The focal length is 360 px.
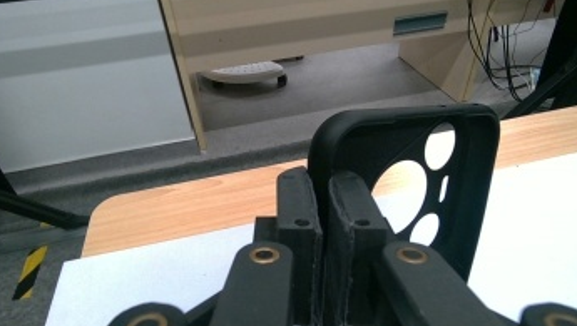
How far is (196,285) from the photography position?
0.854ft

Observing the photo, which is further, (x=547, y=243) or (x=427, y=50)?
(x=427, y=50)

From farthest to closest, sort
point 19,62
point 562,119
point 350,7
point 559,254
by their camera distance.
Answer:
point 350,7, point 19,62, point 562,119, point 559,254

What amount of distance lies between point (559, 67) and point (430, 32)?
1.517 ft

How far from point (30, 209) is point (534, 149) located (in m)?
1.27

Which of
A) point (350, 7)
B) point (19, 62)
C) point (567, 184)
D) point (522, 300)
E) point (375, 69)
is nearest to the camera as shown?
point (522, 300)

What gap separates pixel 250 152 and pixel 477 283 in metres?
1.24

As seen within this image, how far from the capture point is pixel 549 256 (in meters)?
0.27

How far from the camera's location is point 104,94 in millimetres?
1223

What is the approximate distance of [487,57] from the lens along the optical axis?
60.70 inches

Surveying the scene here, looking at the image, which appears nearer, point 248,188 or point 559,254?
point 559,254

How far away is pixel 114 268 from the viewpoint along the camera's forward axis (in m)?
0.27

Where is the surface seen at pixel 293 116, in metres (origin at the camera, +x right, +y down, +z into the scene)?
(0.021, -0.210, 1.646)

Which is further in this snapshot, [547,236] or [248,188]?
[248,188]

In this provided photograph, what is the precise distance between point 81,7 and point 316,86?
1.10 metres

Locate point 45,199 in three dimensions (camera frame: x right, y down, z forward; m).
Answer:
(-0.881, 0.133, 1.283)

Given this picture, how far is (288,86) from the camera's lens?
1875 mm

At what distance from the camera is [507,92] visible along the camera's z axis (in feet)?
5.40

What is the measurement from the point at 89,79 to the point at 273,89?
2.923 ft

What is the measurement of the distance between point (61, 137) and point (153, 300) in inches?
50.09

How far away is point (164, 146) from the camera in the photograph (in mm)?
1426

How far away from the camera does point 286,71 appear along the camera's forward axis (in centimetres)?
201.2

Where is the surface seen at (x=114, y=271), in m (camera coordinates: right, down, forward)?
(-0.134, 0.084, 0.272)
